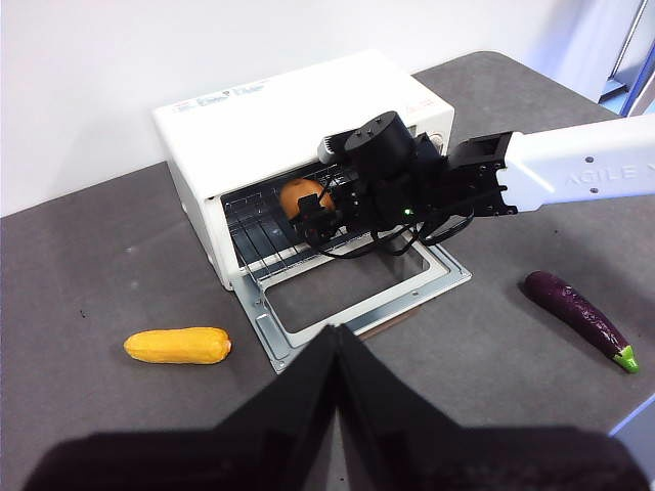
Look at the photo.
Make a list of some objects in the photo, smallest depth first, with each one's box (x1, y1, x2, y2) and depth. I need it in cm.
1. white toaster oven: [154, 51, 471, 372], 55.8 cm
2. orange round bread: [279, 178, 335, 220], 58.7 cm
3. purple eggplant: [525, 271, 639, 373], 62.4 cm

